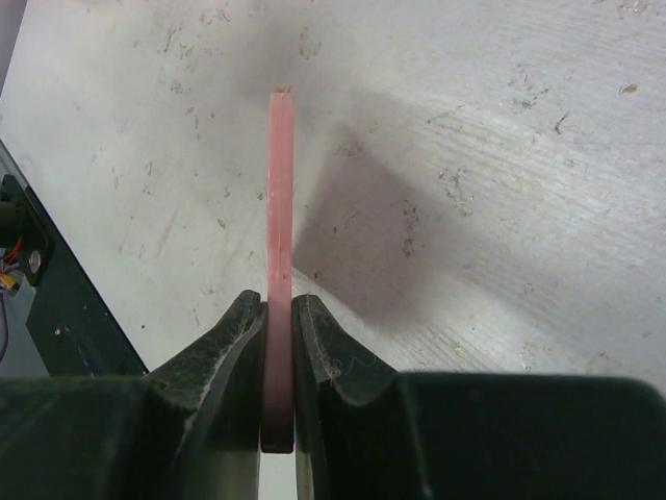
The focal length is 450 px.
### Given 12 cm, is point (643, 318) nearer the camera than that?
no

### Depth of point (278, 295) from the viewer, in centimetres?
13.3 cm

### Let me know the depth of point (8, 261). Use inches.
22.5 in

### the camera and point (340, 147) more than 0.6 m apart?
no

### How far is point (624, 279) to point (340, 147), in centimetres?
16.8 cm

